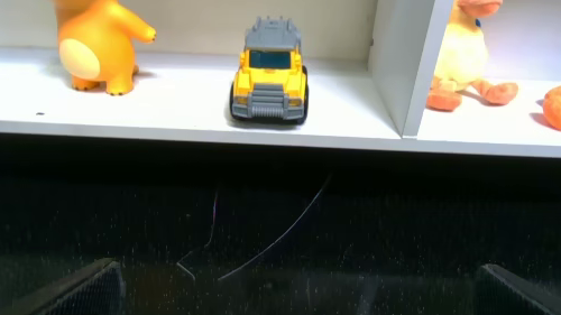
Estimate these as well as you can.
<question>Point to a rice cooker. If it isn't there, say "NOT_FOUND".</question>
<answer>NOT_FOUND</answer>
